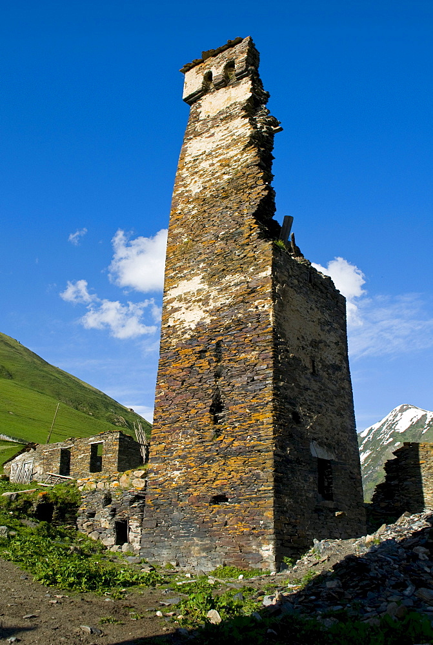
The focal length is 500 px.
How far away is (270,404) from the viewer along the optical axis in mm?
10938

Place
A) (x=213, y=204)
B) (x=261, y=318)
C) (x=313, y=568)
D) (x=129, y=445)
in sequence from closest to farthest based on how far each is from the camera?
1. (x=313, y=568)
2. (x=261, y=318)
3. (x=213, y=204)
4. (x=129, y=445)

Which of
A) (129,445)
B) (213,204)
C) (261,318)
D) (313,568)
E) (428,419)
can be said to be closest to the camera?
(313,568)

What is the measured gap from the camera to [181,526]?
36.9 feet

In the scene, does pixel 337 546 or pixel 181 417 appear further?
pixel 181 417

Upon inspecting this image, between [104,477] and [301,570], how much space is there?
6589 millimetres

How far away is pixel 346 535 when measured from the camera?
11766mm

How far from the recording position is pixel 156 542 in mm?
11492

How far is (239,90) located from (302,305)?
7.26m

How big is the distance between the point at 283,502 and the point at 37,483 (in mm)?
10103

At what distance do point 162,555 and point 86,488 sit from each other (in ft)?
11.0

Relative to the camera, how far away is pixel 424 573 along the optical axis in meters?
7.95

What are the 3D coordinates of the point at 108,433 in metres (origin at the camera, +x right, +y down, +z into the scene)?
(-4.79, 4.89, 21.91)

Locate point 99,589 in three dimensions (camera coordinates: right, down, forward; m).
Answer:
(-1.94, 4.42, 8.20)

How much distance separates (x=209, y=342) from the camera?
12.5 meters

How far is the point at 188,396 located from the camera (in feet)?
40.6

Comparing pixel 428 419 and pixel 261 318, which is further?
pixel 428 419

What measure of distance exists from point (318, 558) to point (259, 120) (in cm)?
1155

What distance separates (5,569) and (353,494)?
8.13 m

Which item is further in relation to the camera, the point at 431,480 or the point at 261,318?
the point at 431,480

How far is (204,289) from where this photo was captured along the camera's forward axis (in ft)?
43.5

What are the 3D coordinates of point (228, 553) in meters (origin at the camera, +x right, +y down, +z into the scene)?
(0.25, 4.79, 10.28)

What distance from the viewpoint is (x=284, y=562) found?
9.75 metres
